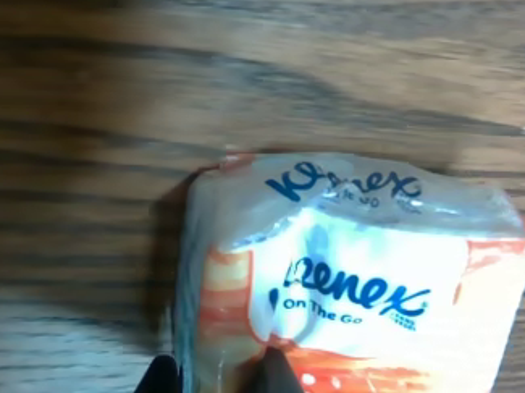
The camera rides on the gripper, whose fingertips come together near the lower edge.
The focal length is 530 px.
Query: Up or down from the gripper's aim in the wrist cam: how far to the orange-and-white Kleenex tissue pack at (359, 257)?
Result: up by 2.9 centimeters
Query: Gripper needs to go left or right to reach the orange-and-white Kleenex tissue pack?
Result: right
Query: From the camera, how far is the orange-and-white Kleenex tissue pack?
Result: 8.0 centimeters
